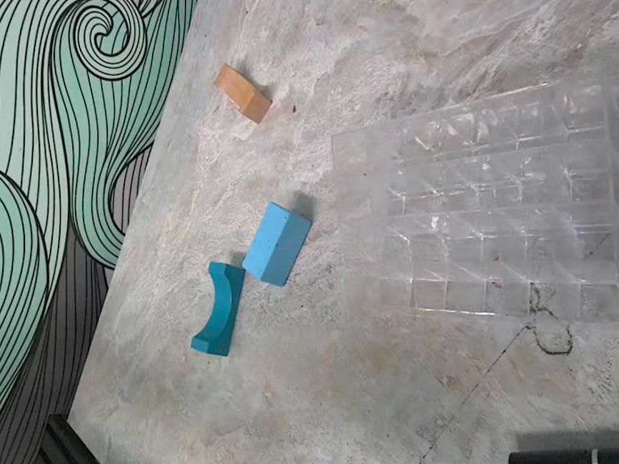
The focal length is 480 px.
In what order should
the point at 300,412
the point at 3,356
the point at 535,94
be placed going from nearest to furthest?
the point at 535,94 → the point at 300,412 → the point at 3,356

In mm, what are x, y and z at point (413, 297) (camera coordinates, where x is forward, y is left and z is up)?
(319, -64, -38)

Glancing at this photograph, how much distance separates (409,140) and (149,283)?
1.047 ft

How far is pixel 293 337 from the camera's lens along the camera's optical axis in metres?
0.371

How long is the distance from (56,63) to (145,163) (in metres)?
0.158

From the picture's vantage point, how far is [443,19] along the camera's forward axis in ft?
1.117

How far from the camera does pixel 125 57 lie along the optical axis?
600mm

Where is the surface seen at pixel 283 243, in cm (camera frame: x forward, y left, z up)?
(37.3, 2.1, -0.8)

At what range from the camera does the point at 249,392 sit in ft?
1.277

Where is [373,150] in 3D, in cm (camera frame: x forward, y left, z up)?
(35.6, -4.4, 5.5)

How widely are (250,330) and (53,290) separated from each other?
31.5 centimetres

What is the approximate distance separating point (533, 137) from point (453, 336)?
0.116m

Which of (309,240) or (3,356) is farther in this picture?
(3,356)

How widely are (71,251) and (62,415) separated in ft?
0.661

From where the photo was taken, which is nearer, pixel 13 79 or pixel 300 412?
pixel 300 412

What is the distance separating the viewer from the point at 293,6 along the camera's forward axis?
1.444 feet

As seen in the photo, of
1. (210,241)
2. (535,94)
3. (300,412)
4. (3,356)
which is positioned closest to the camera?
(535,94)

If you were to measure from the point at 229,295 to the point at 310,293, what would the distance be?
0.269 feet

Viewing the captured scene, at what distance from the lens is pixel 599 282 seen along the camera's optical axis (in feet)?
0.859

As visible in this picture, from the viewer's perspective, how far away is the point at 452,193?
1.028 feet

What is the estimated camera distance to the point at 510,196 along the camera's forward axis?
292 mm

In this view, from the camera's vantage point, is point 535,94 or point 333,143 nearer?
point 535,94

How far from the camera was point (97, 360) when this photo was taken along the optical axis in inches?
21.78
